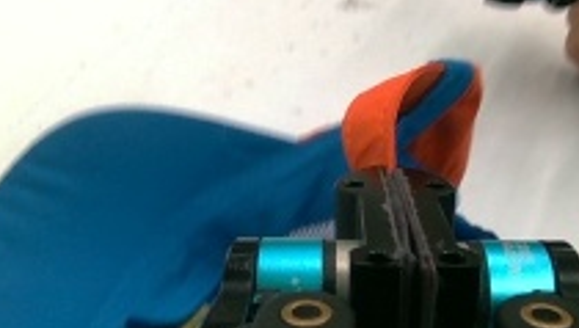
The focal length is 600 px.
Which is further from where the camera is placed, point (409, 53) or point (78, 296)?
point (409, 53)

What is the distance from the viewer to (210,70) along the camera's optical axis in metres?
0.33

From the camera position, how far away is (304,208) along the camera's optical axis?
0.747 ft

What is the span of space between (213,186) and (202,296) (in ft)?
0.14

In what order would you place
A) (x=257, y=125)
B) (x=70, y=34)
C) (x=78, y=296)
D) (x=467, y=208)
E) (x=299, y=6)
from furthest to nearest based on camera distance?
(x=299, y=6) → (x=70, y=34) → (x=257, y=125) → (x=467, y=208) → (x=78, y=296)

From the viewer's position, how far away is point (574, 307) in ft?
0.23

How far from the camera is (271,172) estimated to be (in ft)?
0.76

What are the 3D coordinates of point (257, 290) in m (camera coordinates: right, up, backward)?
(-0.004, -0.018, -0.085)

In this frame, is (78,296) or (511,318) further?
(78,296)

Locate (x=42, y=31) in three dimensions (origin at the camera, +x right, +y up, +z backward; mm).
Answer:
(-136, 73, -344)

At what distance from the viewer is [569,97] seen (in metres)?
0.35

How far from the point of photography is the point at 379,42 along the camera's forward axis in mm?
366

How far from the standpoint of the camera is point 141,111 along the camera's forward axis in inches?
9.42

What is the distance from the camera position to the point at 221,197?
9.25 inches

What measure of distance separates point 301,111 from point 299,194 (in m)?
0.10

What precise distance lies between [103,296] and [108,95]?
0.12 meters

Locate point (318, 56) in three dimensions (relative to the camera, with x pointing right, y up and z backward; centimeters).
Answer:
(1.7, 6.2, -35.0)

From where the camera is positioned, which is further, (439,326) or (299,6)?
(299,6)

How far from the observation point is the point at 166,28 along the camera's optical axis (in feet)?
1.17

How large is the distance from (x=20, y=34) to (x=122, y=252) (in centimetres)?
17.0

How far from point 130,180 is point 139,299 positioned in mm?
46

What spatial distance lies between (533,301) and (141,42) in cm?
30.8

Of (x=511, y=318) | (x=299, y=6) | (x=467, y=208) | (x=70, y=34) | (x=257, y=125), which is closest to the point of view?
(x=511, y=318)
